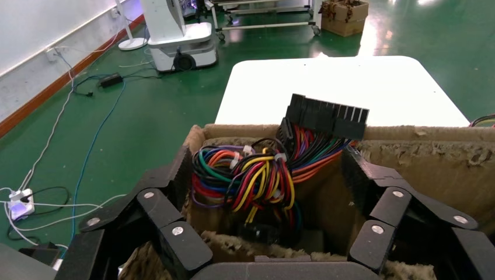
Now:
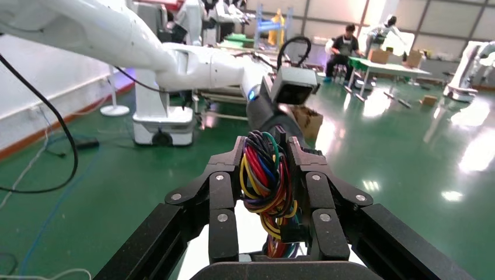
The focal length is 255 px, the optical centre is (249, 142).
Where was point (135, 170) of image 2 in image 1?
[162, 98]
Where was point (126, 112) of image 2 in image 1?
[144, 43]
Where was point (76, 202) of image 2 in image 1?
[111, 136]
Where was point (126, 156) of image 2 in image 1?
[151, 86]
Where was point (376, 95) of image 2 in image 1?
out of view
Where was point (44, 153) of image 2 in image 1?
[73, 95]
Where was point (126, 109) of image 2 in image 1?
[144, 41]
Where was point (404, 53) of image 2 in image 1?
out of view
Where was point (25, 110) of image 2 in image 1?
[41, 53]
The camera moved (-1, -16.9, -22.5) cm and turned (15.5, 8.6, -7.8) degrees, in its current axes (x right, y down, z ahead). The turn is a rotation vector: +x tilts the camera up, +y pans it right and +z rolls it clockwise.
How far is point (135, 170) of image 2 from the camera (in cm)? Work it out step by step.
In image 1: (162, 98)
Lens distortion: small
Corrected for the turn = (162, 98) rotated by (-15.5, -8.6, 7.8) degrees = (121, 152)
Parallax in y = 152 - 170 = -18 px
Pixels from centre = 152 - 142 = 10 px
Depth = (focal length × move down - pixels from centre × move ahead) / parallax = (255 × (-16.9) - 10 × (-22.5)) / (-18) = (-4309.5 - (-225)) / (-18) = -4084.5 / (-18) = 226.9 cm
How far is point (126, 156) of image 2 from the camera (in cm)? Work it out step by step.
In image 1: (151, 86)
Lens distortion: small
Corrected for the turn = (151, 86) rotated by (-15.5, -8.6, 7.8) degrees = (112, 138)
Parallax in y = 138 - 156 = -18 px
Pixels from centre = 138 - 142 = -4 px
Depth = (focal length × move down - pixels from centre × move ahead) / parallax = (255 × (-16.9) - (-4) × (-22.5)) / (-18) = (-4309.5 - 90) / (-18) = -4399.5 / (-18) = 244.4 cm
